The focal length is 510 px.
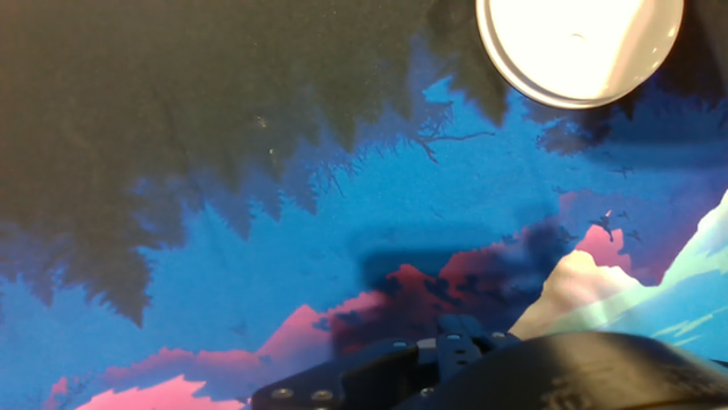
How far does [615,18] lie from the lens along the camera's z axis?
345 mm

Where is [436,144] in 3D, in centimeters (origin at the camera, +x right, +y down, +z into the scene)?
(4.6, -4.5, 36.2)

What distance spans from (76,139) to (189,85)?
0.259 feet

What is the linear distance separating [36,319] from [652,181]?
1.433ft

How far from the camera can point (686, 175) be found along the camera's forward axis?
1.268 feet

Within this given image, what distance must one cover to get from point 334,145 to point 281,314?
0.400ft

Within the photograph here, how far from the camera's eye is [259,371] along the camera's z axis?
35.2 cm

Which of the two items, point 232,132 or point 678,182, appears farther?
point 678,182

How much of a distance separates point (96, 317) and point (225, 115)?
157 mm

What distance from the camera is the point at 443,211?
0.365 metres

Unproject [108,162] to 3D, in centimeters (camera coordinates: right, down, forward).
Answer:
(-17.1, -2.9, 33.6)

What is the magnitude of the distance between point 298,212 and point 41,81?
183 millimetres

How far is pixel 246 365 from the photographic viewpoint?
13.80 inches

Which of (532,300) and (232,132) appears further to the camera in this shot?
(532,300)

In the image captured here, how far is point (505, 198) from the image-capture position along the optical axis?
37.0cm

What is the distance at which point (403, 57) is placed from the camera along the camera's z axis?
1.173 feet

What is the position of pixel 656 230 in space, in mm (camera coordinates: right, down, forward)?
(213, 17, 385)

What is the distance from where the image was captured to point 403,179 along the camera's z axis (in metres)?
0.360

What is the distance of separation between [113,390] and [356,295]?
0.171 metres

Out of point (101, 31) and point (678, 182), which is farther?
point (678, 182)

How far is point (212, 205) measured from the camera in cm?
34.5
